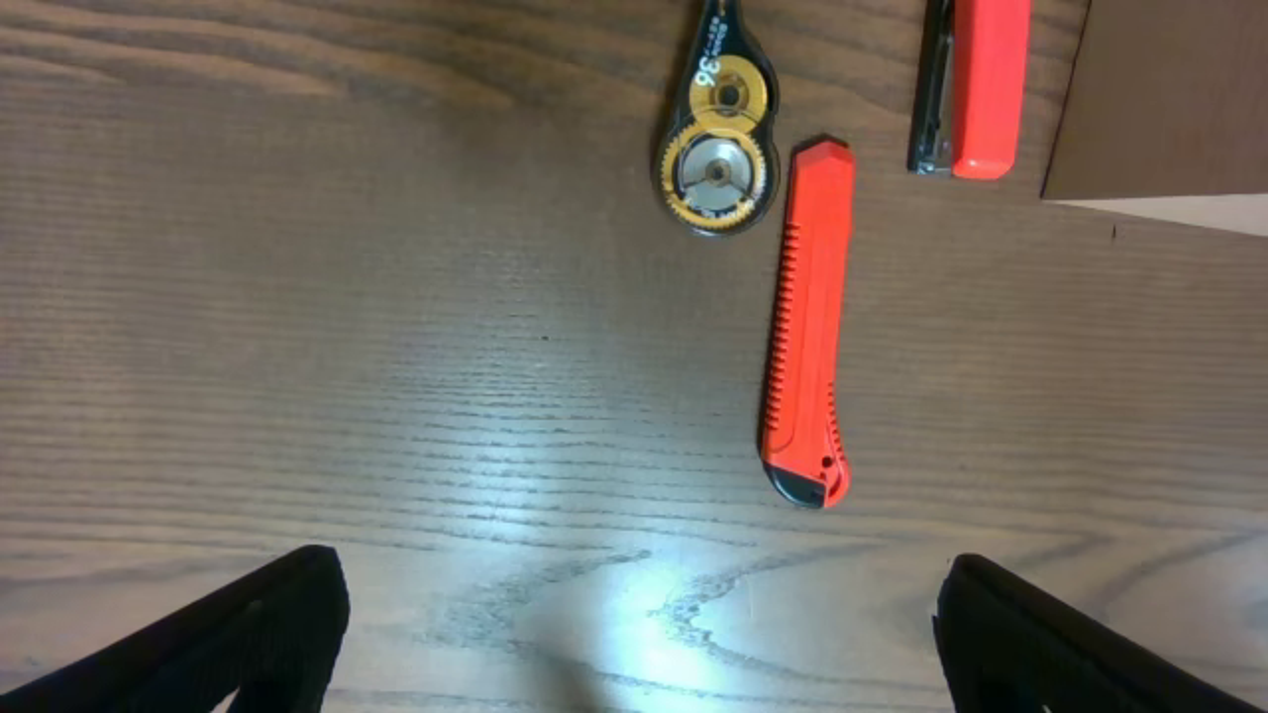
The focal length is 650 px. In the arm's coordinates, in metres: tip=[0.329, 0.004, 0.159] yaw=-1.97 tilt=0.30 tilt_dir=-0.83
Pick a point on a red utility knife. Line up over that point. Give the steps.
Red utility knife: at (803, 454)
Spot straight below the gripper: (581, 362)
Offset right in the picture ~ 0.090 m
Offset up in the picture ~ -0.037 m
Picture right, in the arm's axes = (cos(yaw), sin(yaw)) = (cos(-1.97), sin(-1.97)) = (-0.389, -0.921)
Picture up, in the arm's axes = (-sin(yaw), cos(yaw)) = (0.921, -0.389)
Move = offset right * picture right + offset up * picture up = 0.090 * (-0.389, -0.921) + (-0.037) * (0.921, -0.389) = (-0.069, -0.068) m
Target = tip + move = (0.329, 0.004) + (-0.069, -0.068) = (0.260, -0.064) m
Length of the move = sqrt((-0.069)**2 + (-0.068)**2) = 0.097 m
Lined up to begin with (within 0.02 m)? 0.097 >= 0.02, so no
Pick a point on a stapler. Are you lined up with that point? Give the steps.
Stapler: at (965, 117)
Spot straight below the gripper: (581, 362)
Offset right in the picture ~ 0.130 m
Offset up in the picture ~ 0.093 m
Picture right, in the arm's axes = (cos(yaw), sin(yaw)) = (cos(-1.97), sin(-1.97)) = (-0.389, -0.921)
Picture up, in the arm's axes = (-sin(yaw), cos(yaw)) = (0.921, -0.389)
Move = offset right * picture right + offset up * picture up = 0.130 * (-0.389, -0.921) + 0.093 * (0.921, -0.389) = (0.035, -0.156) m
Target = tip + move = (0.329, 0.004) + (0.035, -0.156) = (0.364, -0.152) m
Length of the move = sqrt(0.035**2 + (-0.156)**2) = 0.160 m
Lined up (within 0.02 m)? 0.160 >= 0.02, so no
